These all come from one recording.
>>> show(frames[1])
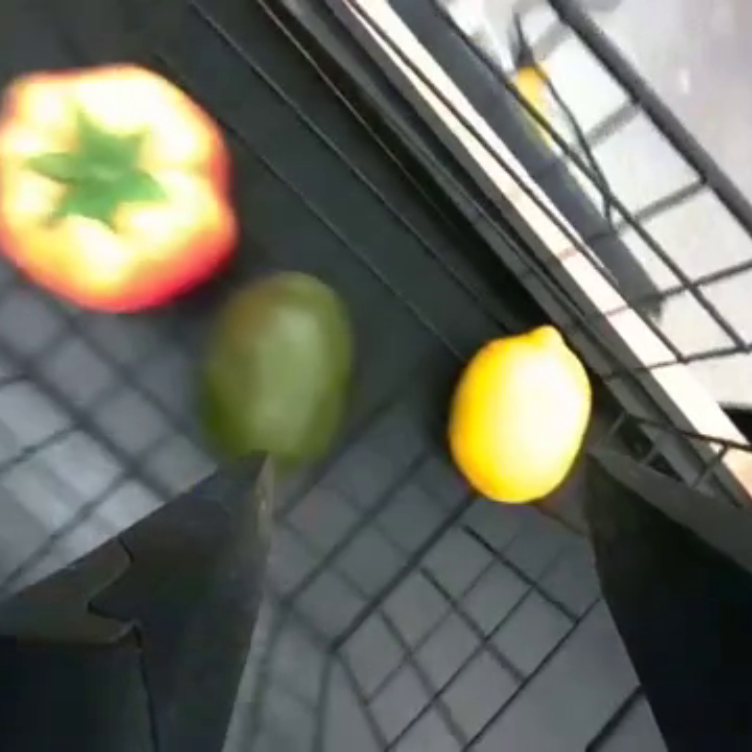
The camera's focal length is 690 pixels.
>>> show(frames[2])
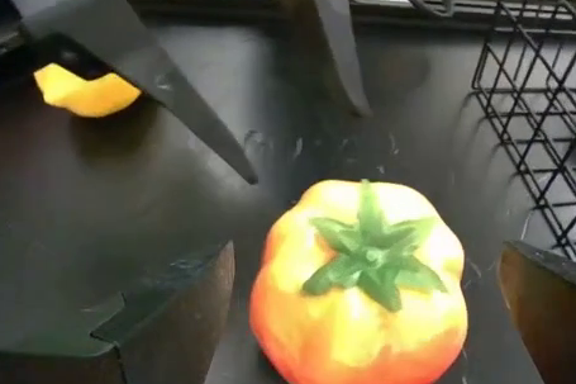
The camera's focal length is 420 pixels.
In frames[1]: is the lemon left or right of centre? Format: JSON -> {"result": "right"}
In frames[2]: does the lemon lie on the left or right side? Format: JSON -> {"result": "left"}
